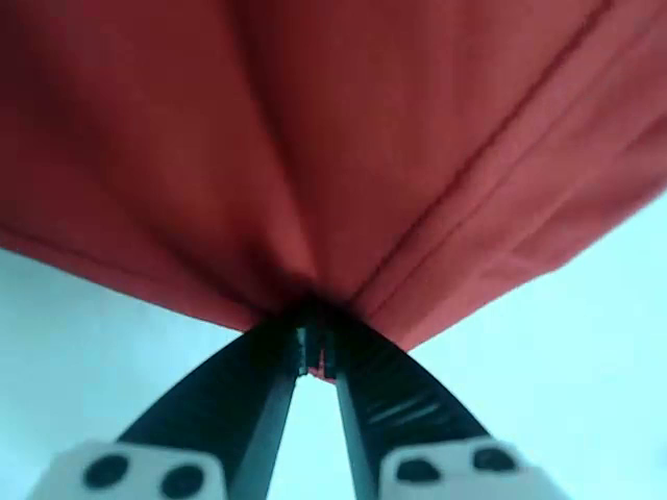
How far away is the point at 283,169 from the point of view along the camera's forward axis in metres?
0.122

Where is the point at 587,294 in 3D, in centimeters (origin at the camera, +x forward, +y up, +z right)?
(12.9, -1.2, 6.7)

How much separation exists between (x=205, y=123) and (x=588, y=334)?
0.121 metres

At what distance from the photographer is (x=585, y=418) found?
0.510 ft

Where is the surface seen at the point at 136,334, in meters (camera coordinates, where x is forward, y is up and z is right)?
(0.149, -0.027, -0.066)

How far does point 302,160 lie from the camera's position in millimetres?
121

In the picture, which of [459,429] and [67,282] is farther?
[67,282]

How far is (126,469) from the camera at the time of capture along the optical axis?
0.073 meters

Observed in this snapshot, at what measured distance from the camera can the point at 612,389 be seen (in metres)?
0.148

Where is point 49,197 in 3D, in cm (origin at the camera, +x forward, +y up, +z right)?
(12.3, 1.4, -7.7)

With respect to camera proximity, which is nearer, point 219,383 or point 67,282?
point 219,383

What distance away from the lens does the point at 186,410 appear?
0.088m

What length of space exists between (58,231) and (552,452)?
0.566 ft

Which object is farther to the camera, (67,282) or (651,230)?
(67,282)

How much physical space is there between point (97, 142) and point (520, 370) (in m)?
0.136

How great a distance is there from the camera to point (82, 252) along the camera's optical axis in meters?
0.129

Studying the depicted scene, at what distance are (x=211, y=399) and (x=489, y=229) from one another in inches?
3.21

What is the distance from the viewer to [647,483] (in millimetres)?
172

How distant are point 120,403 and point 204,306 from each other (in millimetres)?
62

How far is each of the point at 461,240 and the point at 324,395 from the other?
2.81 inches

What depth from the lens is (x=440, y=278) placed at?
5.16 inches

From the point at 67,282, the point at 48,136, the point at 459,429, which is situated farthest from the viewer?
the point at 67,282

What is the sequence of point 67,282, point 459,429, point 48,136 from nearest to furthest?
point 459,429
point 48,136
point 67,282
